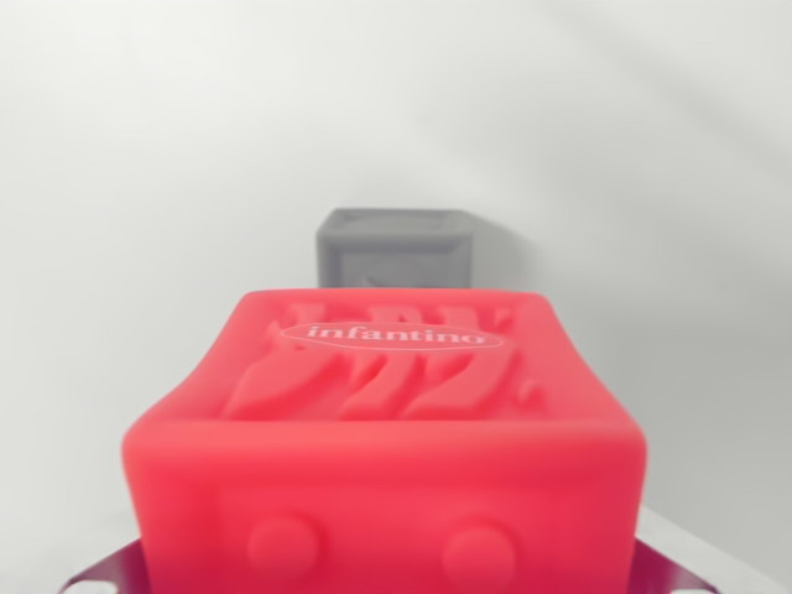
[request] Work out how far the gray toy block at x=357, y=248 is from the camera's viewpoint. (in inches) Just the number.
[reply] 8.6
